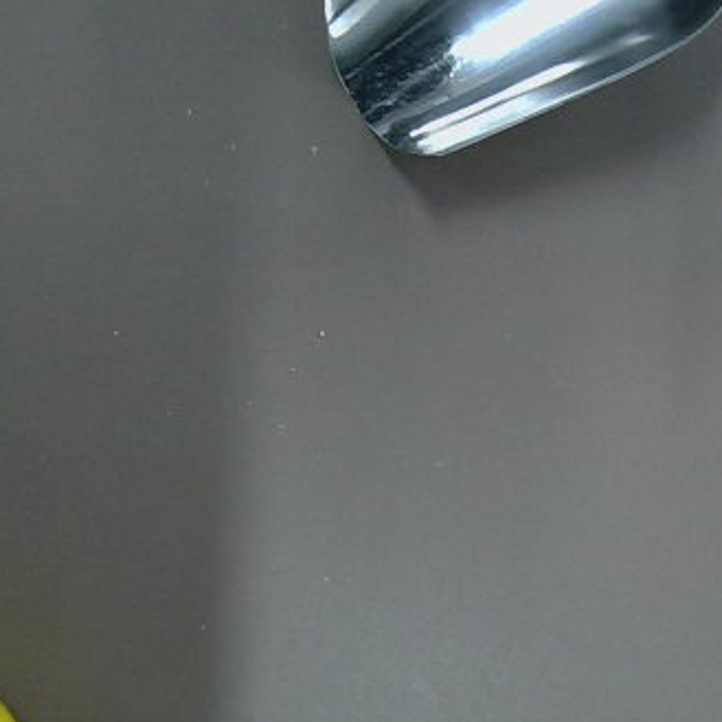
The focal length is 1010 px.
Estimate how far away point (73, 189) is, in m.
0.348
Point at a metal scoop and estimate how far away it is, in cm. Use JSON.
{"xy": [472, 20], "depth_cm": 33.2}
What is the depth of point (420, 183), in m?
0.355
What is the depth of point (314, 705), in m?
0.364
